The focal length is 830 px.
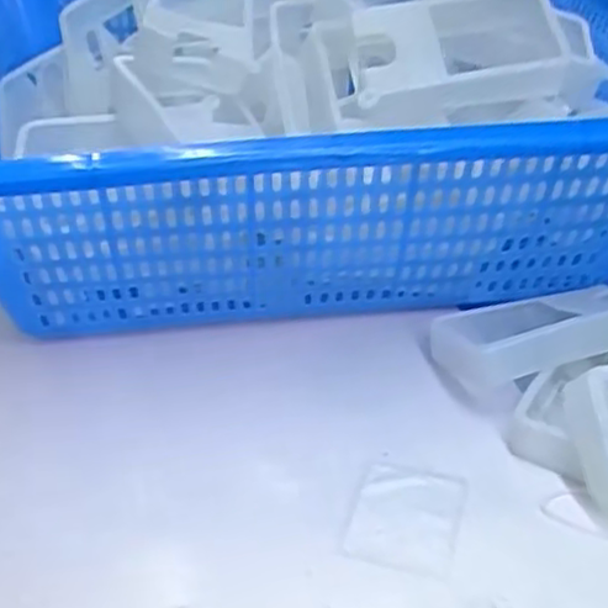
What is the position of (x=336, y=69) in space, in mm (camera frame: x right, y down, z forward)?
(17, -126, 465)

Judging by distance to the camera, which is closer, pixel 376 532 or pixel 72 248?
pixel 376 532

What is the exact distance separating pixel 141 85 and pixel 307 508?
0.24m

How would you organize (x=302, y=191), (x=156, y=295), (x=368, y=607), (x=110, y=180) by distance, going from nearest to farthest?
(x=368, y=607) → (x=110, y=180) → (x=302, y=191) → (x=156, y=295)

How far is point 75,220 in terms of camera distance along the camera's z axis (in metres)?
0.36

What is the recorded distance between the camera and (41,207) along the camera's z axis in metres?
0.35

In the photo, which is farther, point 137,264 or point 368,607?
point 137,264

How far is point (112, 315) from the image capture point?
41.0 centimetres

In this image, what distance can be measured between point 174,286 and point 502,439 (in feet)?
0.55

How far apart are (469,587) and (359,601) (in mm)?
41

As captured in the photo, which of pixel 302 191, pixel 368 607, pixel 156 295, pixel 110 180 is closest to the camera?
pixel 368 607

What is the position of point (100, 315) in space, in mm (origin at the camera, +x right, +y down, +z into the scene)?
(-101, 5, 409)

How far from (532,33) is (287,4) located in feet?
0.43

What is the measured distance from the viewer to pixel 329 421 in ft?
1.50

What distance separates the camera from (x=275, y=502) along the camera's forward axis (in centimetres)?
47.0

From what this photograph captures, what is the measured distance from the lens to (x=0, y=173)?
1.059ft

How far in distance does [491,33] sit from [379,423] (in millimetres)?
204

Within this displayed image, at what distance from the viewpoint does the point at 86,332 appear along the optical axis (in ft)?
1.38

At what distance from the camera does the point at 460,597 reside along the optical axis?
0.990 feet

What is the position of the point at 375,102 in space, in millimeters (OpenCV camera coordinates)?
(31, -89, 382)

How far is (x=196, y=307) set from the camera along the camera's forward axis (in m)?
0.41

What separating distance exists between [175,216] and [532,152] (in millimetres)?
149
